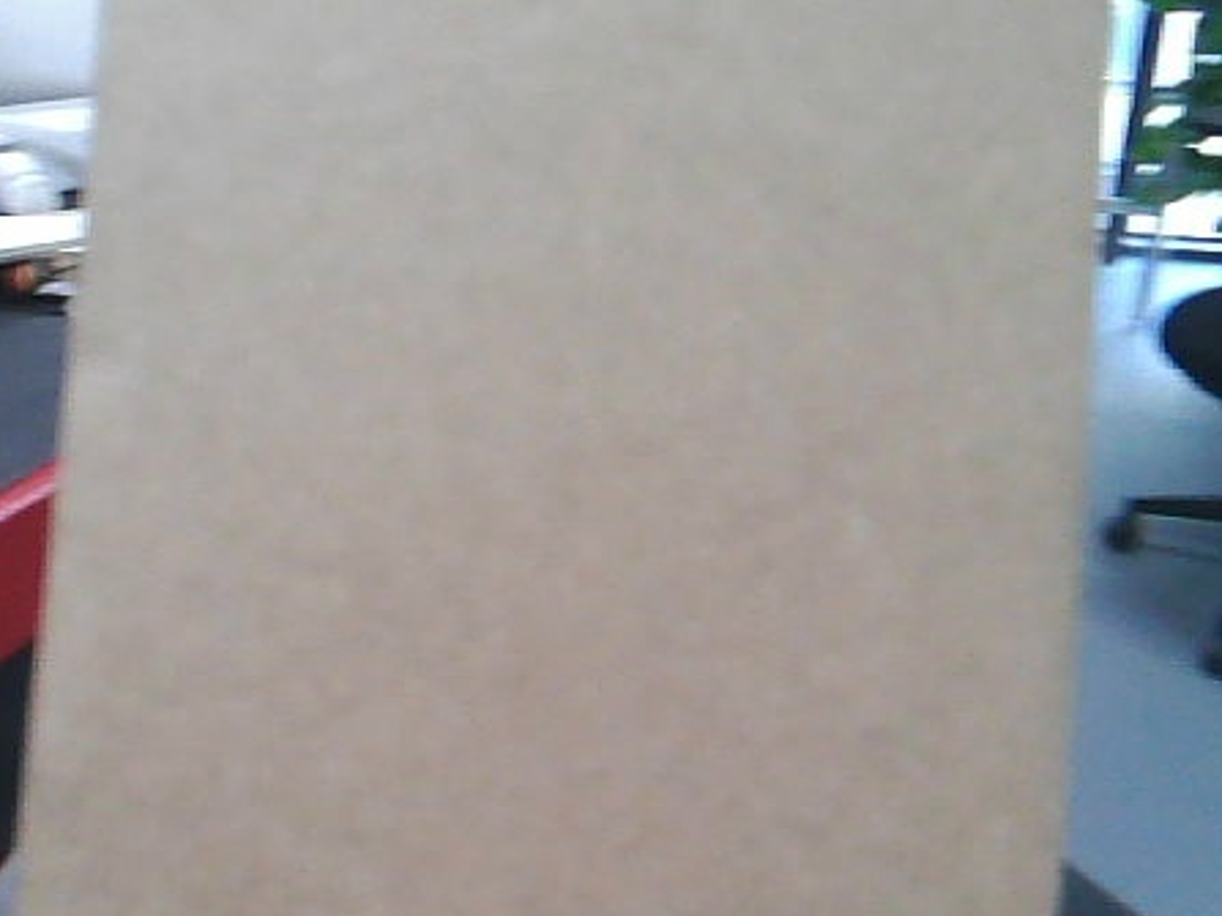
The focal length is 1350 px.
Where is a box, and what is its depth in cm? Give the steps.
Pixel: (548, 597)
Opposite edges: (53, 543), (1074, 590)
Apparent size = √((1074 - 53)² + (590 - 543)²) = 1022 px
True size ≈ 5.3 cm
Depth = focal length · true size / apparent size = 1350 · 5.3 / 1022 = 7.0 cm
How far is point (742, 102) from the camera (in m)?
0.07
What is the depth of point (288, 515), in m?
0.07
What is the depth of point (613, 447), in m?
0.07
